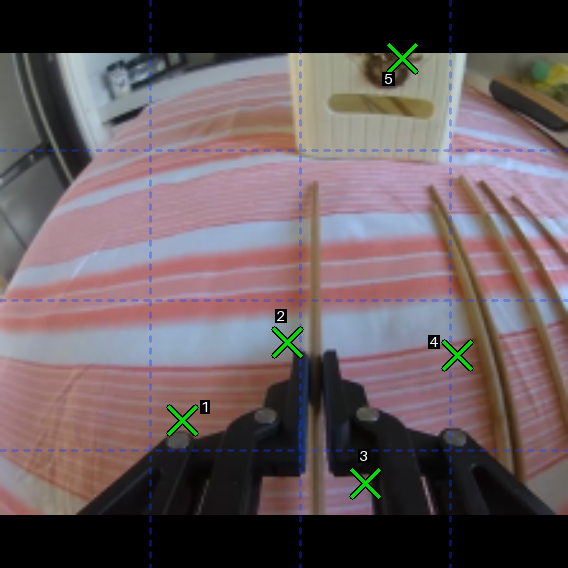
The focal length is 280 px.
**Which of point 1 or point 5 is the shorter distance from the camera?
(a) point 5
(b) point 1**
b

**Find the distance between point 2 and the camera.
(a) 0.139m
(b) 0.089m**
a

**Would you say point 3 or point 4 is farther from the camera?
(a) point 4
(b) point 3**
a

